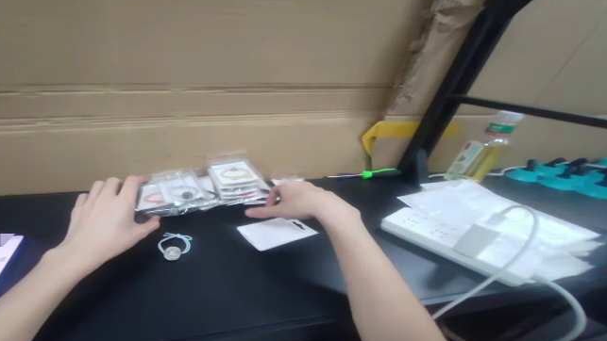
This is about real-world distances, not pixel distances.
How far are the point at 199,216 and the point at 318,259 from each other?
0.21 metres

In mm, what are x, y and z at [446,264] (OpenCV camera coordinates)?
(193, 174, 442)

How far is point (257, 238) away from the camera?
0.41 meters

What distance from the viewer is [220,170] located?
1.719ft

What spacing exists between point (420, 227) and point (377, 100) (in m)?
0.34

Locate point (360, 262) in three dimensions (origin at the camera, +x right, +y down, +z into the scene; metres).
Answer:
(0.056, 0.122, 0.301)

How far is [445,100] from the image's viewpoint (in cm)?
66.6

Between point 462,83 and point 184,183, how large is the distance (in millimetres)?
557

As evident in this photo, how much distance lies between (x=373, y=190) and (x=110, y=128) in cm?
53.3

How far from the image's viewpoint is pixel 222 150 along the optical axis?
54.1cm

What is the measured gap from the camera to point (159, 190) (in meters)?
0.47

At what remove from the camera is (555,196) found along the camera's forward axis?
79.1cm

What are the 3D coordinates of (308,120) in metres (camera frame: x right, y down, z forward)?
(0.003, -0.123, 0.603)

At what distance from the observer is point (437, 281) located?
16.14 inches

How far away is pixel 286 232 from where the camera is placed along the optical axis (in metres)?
0.44

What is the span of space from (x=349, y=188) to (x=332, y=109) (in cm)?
21.9

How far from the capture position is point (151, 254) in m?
0.33

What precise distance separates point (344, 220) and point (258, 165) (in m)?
0.31
